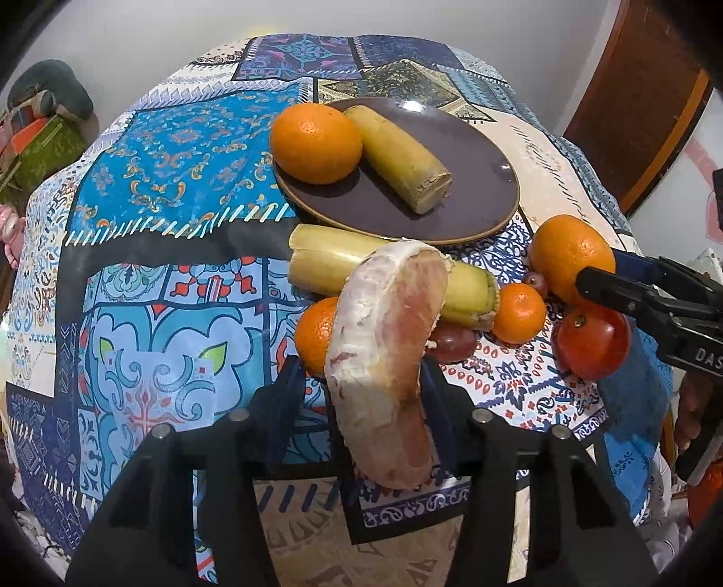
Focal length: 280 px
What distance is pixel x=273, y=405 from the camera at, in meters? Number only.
0.080
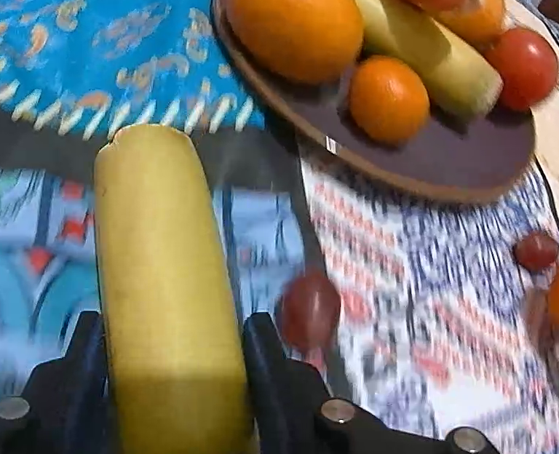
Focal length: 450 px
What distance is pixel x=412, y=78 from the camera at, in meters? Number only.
0.182
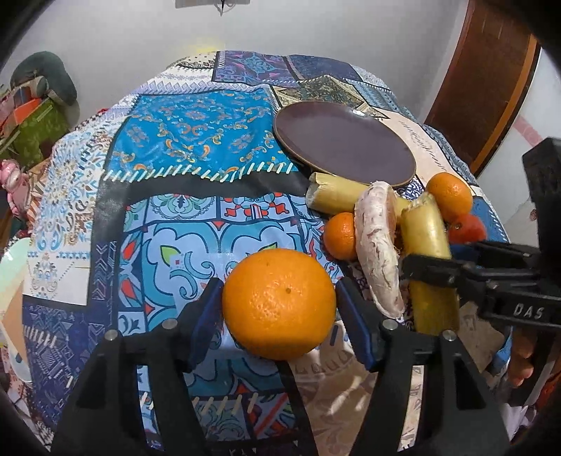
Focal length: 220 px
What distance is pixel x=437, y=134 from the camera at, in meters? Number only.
0.391
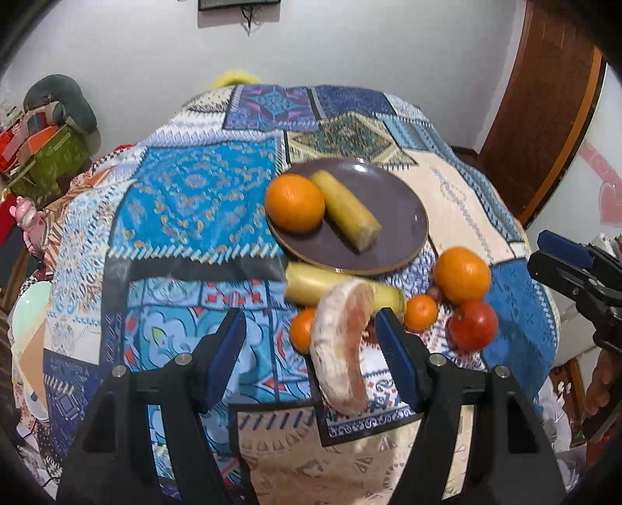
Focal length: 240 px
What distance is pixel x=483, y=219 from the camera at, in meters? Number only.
0.320
